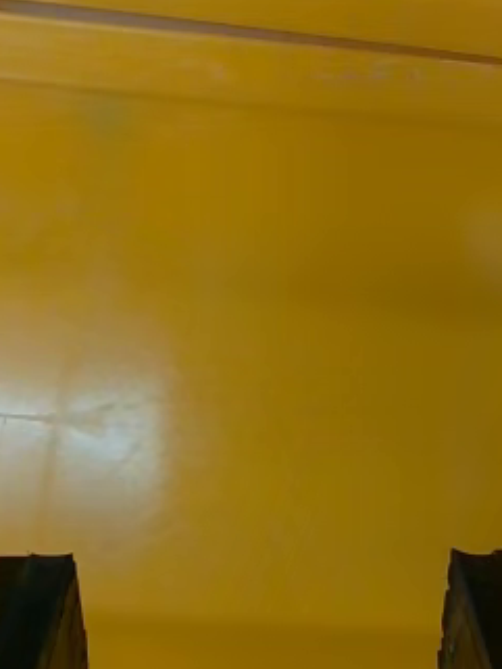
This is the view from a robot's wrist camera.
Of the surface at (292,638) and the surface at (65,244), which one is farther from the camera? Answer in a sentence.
The surface at (292,638) lies farther out.

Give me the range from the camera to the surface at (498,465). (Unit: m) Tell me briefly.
About 0.314 m from the camera.

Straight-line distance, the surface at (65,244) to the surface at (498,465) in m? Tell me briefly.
Around 0.177 m.

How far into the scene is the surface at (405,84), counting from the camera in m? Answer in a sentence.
I'd estimate 0.176 m.

